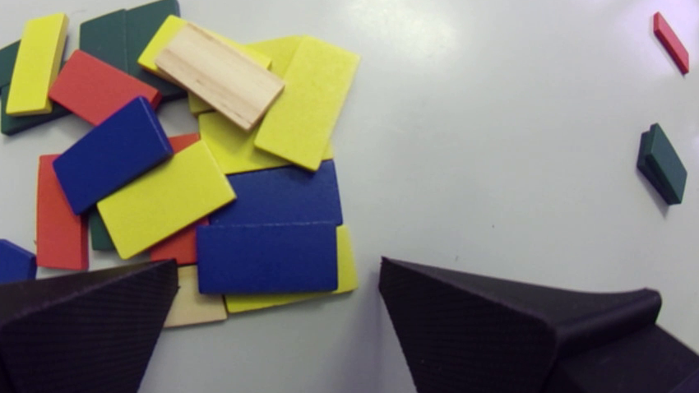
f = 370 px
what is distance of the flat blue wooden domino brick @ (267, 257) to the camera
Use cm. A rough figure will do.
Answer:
11 cm.
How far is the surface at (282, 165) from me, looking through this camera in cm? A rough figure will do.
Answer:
12 cm.
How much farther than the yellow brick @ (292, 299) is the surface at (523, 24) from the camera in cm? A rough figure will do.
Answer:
3 cm.
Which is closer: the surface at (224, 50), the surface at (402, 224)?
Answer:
The surface at (224, 50).
